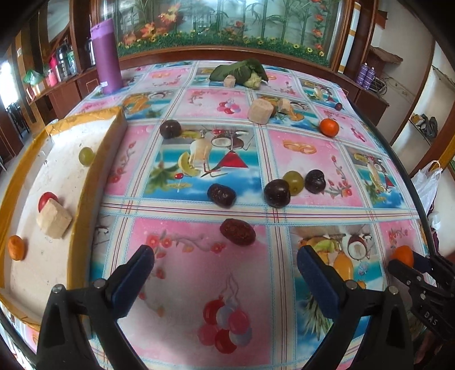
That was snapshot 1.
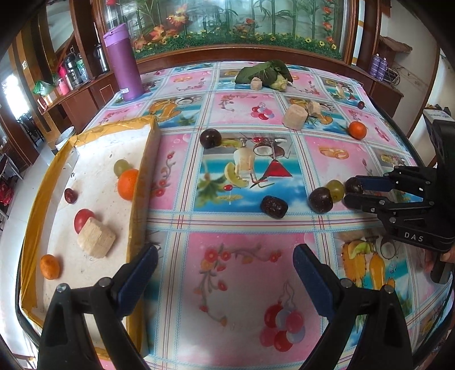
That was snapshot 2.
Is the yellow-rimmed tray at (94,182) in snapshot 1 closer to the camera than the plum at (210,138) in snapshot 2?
Yep
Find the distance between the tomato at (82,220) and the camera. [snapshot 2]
Around 14.4 cm
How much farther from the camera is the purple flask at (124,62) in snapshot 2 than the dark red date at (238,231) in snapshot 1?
13.7 cm
